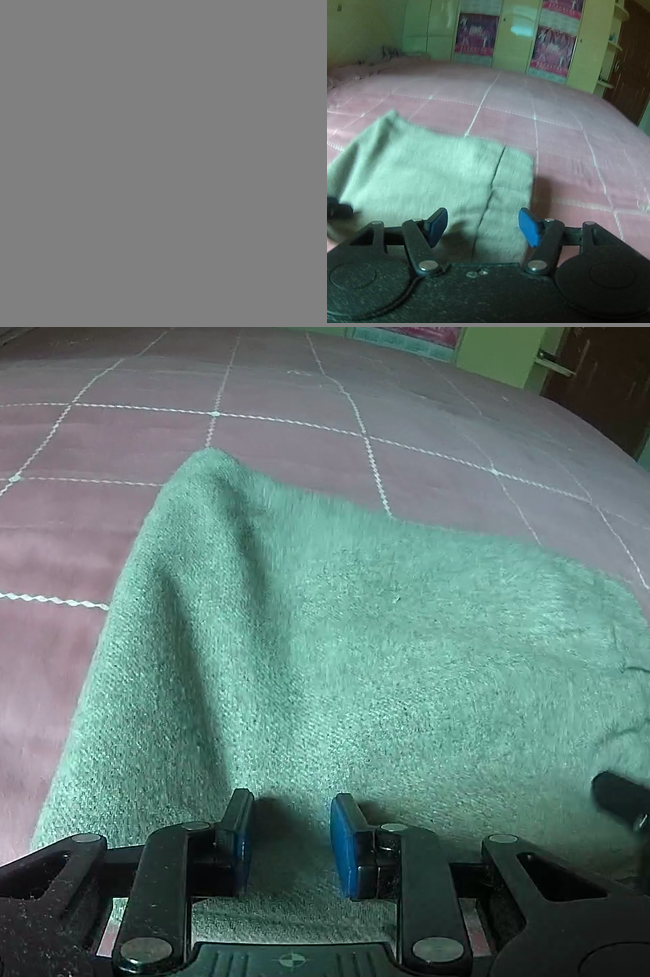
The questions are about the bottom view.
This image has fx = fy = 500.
farthest of the spot at pixel 506,863 and the grey-green pants located at 360,653: The grey-green pants located at 360,653.
nearer of the spot at pixel 73,916 and the spot at pixel 389,737: The spot at pixel 73,916.
the spot at pixel 631,829 camera range: 17.5cm.
the spot at pixel 587,836 depth estimate: 17.3cm.
Euclidean the grey-green pants located at 360,653–the spot at pixel 164,882: 15.9cm.
